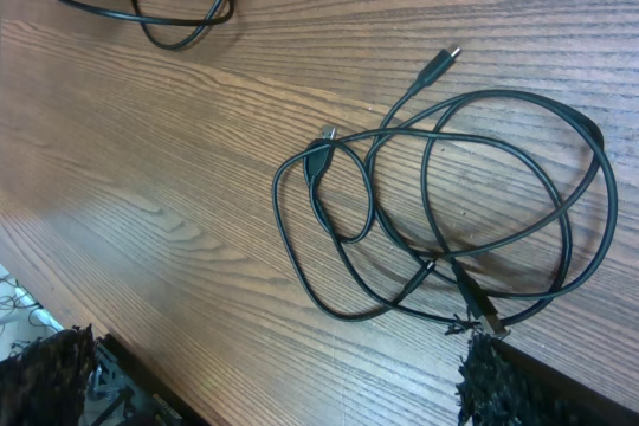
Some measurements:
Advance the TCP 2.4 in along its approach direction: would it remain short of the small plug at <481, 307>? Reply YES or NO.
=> YES
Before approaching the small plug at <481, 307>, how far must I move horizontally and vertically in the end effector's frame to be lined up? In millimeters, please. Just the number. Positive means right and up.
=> 119, -77
